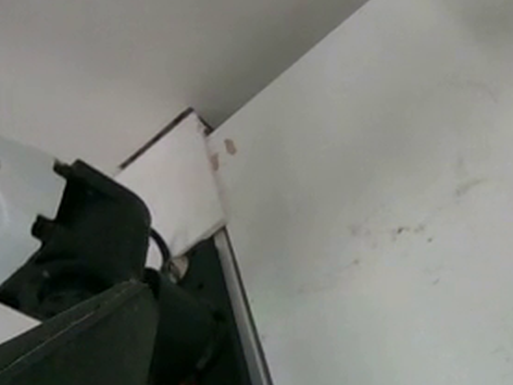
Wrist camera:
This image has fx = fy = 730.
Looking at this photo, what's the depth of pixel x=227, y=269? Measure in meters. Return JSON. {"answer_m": 0.541}
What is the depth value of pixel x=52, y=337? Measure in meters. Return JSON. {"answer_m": 0.116}
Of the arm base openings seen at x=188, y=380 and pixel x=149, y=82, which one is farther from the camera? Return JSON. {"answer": "pixel x=149, y=82"}
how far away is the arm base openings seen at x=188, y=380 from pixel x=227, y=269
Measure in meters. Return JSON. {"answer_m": 0.092}
